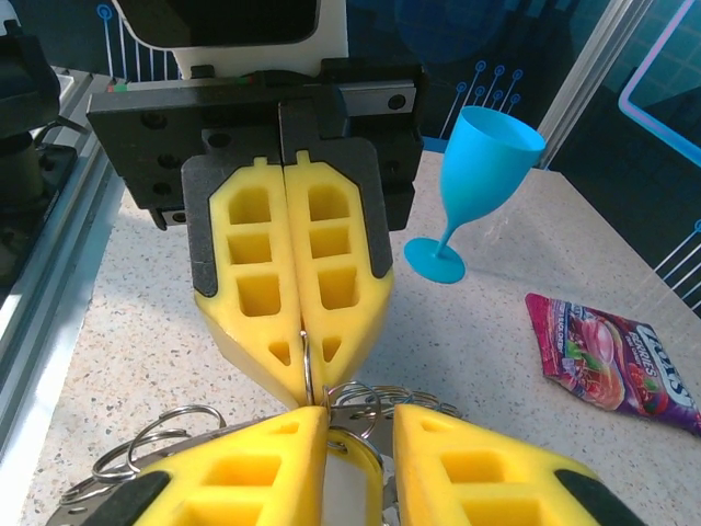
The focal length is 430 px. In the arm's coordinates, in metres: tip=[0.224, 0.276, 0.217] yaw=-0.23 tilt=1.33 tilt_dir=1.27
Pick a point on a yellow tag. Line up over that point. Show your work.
Yellow tag: pixel (354, 471)
Spot straight below the gripper: (338, 463)
Offset right in the image ≈ 0.005 m
Offset up in the image ≈ 0.000 m
Image right, in the arm's axes = (cos(yaw), sin(yaw)) = (cos(-0.23), sin(-0.23)) = (0.974, -0.228)
Image up, in the arm's axes = (-sin(yaw), cos(yaw)) = (0.228, 0.974)
Move = offset right × image right + offset up × image up = 0.005 × (0.974, -0.228) + 0.000 × (0.228, 0.974) = (0.005, -0.001) m
Target = tip + move = (0.224, 0.276) + (0.005, -0.001) = (0.229, 0.275) m
Distance to move = √(0.005² + (-0.001)²) = 0.005 m
Lined up before moving (within 0.02 m)? 0.005 < 0.02, so yes
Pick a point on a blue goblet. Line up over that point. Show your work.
Blue goblet: pixel (493, 150)
Spot straight below the gripper: (338, 463)
Offset right in the image ≈ 0.134 m
Offset up in the image ≈ 0.291 m
Image right, in the arm's axes = (cos(yaw), sin(yaw)) = (cos(-0.23), sin(-0.23)) = (0.974, -0.228)
Image up, in the arm's axes = (-sin(yaw), cos(yaw)) = (0.228, 0.974)
Move = offset right × image right + offset up × image up = 0.134 × (0.974, -0.228) + 0.291 × (0.228, 0.974) = (0.197, 0.253) m
Target = tip + move = (0.224, 0.276) + (0.197, 0.253) = (0.421, 0.529) m
Distance to move = √(0.197² + 0.253²) = 0.321 m
Lined up before moving (within 0.02 m)? 0.321 ≥ 0.02, so no
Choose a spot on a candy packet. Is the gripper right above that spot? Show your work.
Candy packet: pixel (609, 358)
Spot straight below the gripper: (338, 463)
Offset right in the image ≈ 0.303 m
Offset up in the image ≈ 0.206 m
Image right, in the arm's axes = (cos(yaw), sin(yaw)) = (cos(-0.23), sin(-0.23)) = (0.974, -0.228)
Image up, in the arm's axes = (-sin(yaw), cos(yaw)) = (0.228, 0.974)
Move = offset right × image right + offset up × image up = 0.303 × (0.974, -0.228) + 0.206 × (0.228, 0.974) = (0.342, 0.132) m
Target = tip + move = (0.224, 0.276) + (0.342, 0.132) = (0.566, 0.408) m
Distance to move = √(0.342² + 0.132²) = 0.367 m
Lined up (within 0.02 m)? 0.367 ≥ 0.02, so no
